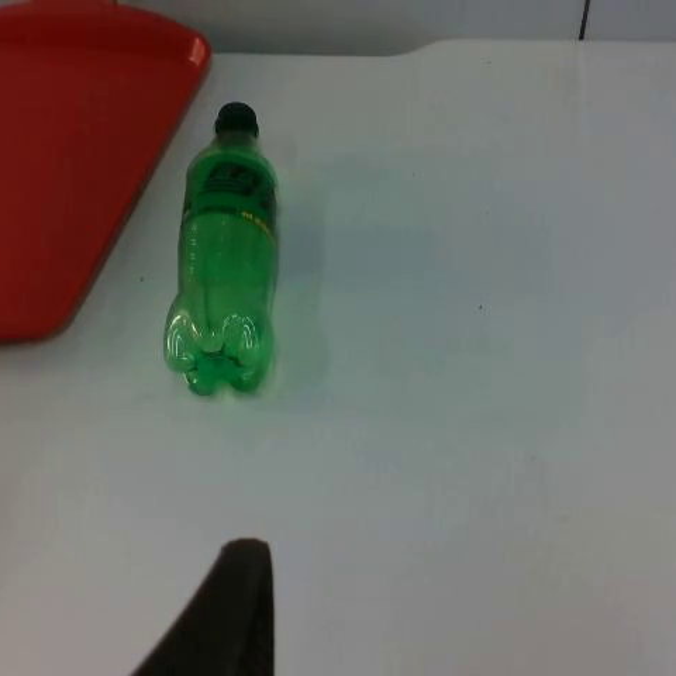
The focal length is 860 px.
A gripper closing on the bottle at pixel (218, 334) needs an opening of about 6 cm.
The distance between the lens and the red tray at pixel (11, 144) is 67 cm.
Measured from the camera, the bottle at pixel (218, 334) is 46 cm away.
